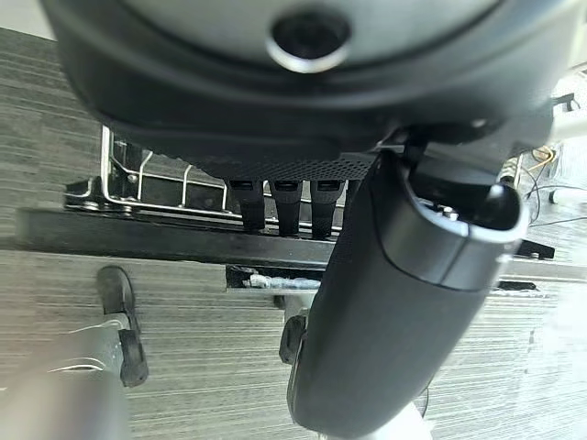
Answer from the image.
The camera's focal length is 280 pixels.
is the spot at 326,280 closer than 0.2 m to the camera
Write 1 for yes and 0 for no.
1
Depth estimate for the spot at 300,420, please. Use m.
0.090 m.
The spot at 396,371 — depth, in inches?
2.6 in.
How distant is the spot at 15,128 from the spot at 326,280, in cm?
81.4 cm.
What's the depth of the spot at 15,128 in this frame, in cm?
56.1 cm.
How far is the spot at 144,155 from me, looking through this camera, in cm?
25.6 cm.
